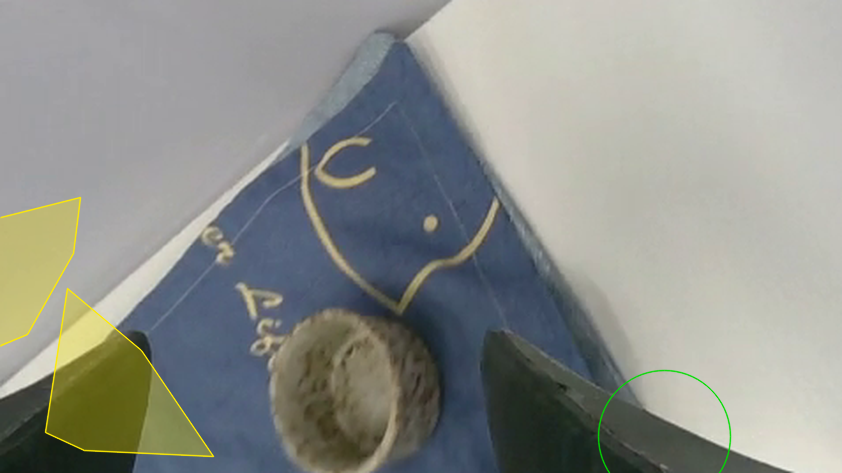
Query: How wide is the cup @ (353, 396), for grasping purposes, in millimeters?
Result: 78
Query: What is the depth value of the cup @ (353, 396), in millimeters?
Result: 320
